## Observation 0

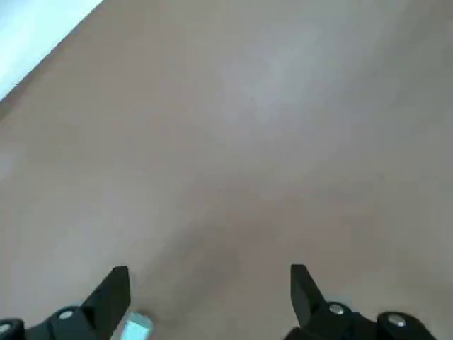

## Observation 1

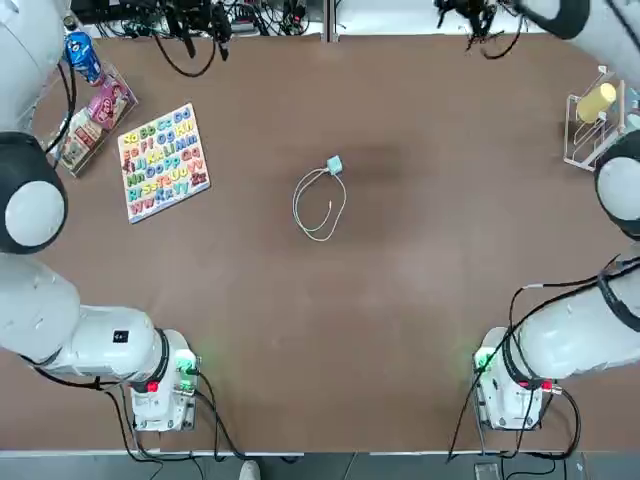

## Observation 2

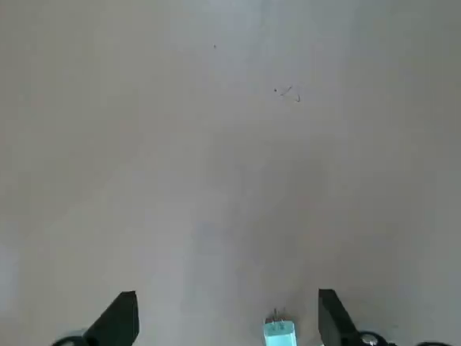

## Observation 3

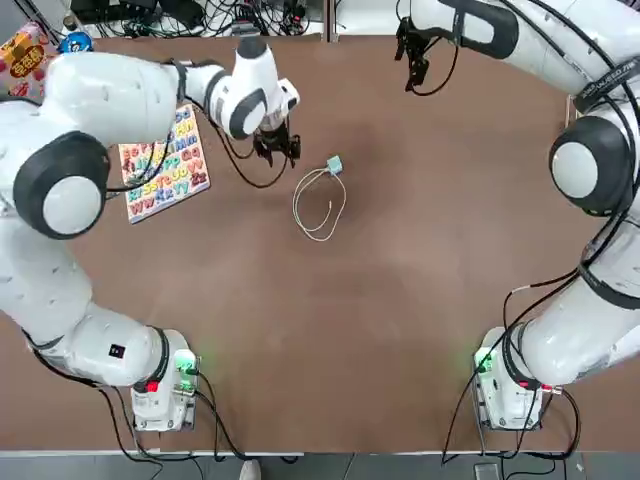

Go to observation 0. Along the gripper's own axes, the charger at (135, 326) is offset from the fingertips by 16 cm to the left, 27 cm down and 32 cm forward.
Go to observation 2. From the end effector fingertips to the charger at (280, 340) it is 30 cm.
